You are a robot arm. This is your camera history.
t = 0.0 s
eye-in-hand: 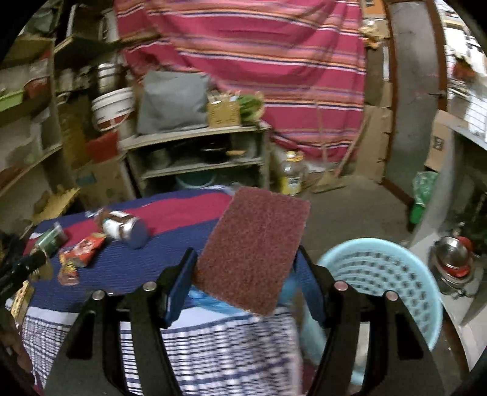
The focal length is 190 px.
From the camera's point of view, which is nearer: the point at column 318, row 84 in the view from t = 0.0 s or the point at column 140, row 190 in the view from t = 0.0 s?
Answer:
the point at column 140, row 190 in the view from t = 0.0 s
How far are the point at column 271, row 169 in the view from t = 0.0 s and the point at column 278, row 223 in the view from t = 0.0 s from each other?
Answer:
1214 millimeters
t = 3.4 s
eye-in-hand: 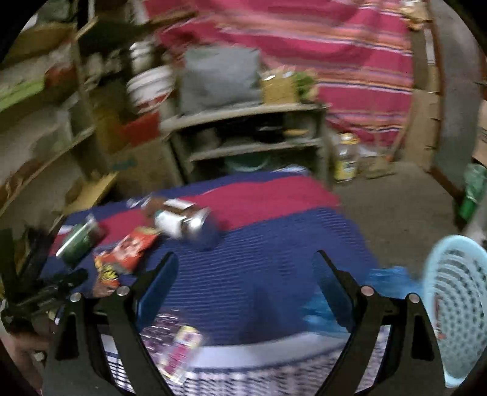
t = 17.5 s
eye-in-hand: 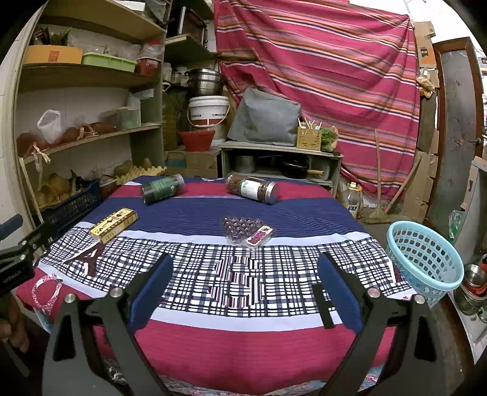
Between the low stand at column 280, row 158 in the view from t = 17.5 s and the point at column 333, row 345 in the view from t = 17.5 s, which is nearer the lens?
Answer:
the point at column 333, row 345 in the view from t = 17.5 s
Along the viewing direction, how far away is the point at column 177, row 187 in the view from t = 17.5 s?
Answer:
521 millimeters
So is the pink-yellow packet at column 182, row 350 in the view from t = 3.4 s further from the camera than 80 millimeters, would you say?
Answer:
yes
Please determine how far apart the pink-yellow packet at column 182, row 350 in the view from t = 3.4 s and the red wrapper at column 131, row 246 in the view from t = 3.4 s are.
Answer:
188 millimeters
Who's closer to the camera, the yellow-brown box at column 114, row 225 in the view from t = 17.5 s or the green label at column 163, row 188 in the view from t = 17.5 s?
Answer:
the yellow-brown box
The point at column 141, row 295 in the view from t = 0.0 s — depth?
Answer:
62 millimeters
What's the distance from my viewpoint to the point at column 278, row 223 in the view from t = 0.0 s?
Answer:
121 millimeters
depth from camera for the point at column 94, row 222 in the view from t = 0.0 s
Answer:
366 millimeters
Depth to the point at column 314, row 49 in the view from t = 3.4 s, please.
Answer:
826 millimeters
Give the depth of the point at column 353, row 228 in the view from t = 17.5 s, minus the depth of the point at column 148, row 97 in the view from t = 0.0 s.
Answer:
-466 millimeters
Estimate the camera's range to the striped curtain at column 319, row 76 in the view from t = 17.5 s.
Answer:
1144 millimeters
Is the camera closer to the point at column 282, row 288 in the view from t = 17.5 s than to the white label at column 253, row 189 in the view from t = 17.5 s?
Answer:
yes
